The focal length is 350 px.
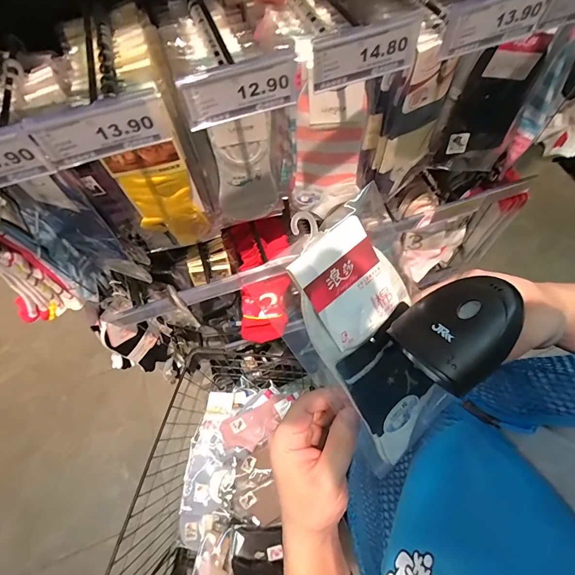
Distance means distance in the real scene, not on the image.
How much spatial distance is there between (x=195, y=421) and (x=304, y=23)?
0.82 metres

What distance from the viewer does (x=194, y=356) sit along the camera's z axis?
78.8cm

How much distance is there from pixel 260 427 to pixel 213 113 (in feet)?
2.41

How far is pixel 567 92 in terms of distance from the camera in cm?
52.9

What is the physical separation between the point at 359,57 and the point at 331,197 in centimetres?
22.5

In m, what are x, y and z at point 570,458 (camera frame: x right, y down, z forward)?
(0.178, 0.108, 0.219)

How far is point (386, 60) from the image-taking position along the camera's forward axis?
1.054 feet

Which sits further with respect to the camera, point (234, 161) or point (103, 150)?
point (234, 161)

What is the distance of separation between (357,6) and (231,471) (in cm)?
90.9

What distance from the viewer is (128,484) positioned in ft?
4.15

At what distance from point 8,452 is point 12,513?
225 millimetres

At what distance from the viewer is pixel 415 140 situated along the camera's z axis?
0.51 m

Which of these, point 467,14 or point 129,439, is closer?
point 467,14

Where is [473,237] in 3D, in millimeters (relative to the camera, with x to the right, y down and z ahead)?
(445, -118, 829)

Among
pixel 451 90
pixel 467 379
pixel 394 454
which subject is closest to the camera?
pixel 467 379

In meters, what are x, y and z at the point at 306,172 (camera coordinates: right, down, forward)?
(0.027, -0.165, 0.497)

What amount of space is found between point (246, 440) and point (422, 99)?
76.3 centimetres

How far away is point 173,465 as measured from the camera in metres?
0.78

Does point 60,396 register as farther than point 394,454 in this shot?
Yes

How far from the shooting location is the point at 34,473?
1342 mm

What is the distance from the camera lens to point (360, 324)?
25.8cm

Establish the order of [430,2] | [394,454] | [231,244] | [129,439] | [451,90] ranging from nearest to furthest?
[394,454] < [430,2] < [451,90] < [231,244] < [129,439]

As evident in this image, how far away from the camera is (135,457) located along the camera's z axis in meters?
1.27
